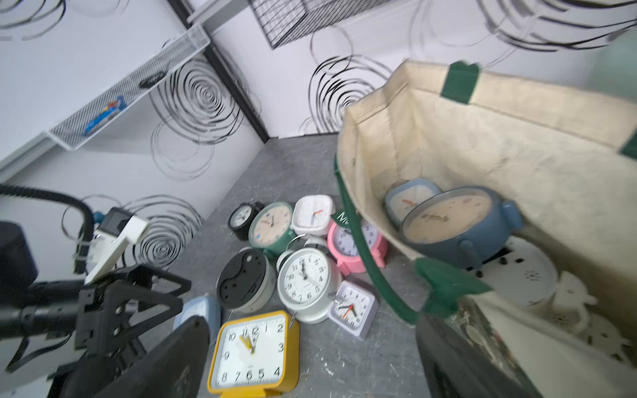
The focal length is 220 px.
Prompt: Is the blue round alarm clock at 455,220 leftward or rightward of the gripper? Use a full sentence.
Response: For alignment with the blue round alarm clock at 455,220, the direction of travel is right.

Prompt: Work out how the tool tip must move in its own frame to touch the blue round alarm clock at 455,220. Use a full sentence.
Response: You'd move 18.2 centimeters to the right, 6.3 centimeters down and 18.3 centimeters forward.

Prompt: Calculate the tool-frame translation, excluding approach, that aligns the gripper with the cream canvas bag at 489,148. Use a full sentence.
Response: Move the gripper 20.2 centimeters to the right and 2.2 centimeters up.

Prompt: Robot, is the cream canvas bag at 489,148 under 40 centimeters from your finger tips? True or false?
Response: True

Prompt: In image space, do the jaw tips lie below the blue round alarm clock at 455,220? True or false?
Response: True.

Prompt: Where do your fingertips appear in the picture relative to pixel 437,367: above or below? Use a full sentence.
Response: The fingertips appear above pixel 437,367 in the picture.

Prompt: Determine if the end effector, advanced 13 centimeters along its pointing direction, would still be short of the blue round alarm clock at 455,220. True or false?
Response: True

